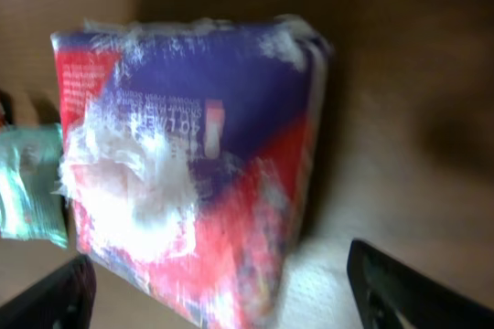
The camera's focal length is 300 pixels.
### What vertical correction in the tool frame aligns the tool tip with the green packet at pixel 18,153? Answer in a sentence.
Move the gripper 2.0 centimetres down.

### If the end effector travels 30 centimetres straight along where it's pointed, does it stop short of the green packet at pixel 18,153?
No.

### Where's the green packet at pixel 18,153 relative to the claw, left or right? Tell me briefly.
Left!

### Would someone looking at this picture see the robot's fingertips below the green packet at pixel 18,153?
Yes.

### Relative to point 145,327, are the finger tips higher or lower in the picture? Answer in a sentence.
In the picture, the finger tips appear higher than point 145,327.

